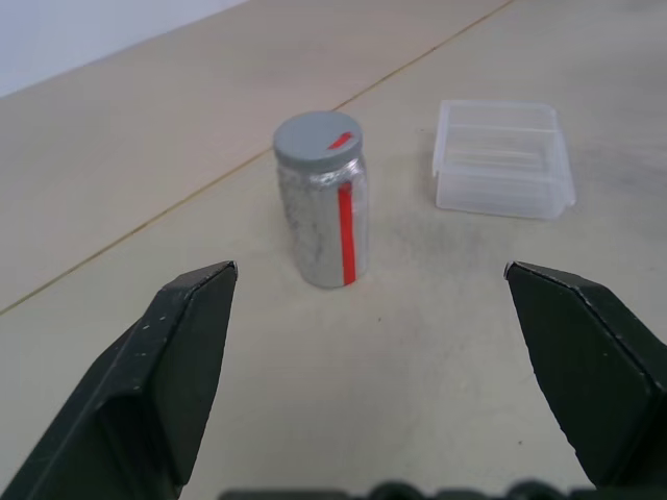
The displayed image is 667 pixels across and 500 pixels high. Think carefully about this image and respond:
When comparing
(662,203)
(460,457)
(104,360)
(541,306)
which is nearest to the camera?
(104,360)

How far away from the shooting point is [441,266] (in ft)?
0.90

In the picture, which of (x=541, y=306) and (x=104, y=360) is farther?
(x=541, y=306)

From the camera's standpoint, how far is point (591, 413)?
2.79 inches

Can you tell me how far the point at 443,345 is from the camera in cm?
23.6

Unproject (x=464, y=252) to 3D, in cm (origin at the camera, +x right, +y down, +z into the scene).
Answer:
(8.9, 0.1, 28.1)

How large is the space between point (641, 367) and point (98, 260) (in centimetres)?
33.4

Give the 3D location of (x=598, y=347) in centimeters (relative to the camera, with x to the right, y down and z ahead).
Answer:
(4.5, 1.6, 6.9)

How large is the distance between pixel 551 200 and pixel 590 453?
26.7 centimetres

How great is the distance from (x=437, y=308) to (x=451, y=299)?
12 mm

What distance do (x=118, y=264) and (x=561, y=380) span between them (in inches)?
11.99

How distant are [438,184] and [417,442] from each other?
18.3 centimetres

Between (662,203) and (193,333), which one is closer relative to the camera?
(193,333)

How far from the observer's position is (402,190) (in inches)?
12.92

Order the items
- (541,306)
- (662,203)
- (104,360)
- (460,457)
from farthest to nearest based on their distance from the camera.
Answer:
(662,203), (460,457), (541,306), (104,360)

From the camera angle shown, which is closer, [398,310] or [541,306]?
[541,306]

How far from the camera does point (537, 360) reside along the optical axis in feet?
0.29

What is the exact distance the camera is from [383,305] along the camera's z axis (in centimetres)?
25.9

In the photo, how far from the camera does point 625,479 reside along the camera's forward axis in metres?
0.07

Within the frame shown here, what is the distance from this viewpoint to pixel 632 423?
62mm

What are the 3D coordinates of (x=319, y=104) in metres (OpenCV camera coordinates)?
(-0.015, -0.155, 0.431)

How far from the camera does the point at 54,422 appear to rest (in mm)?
57

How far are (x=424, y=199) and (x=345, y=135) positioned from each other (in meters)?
0.12
